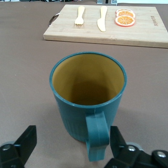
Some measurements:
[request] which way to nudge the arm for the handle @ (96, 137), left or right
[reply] right
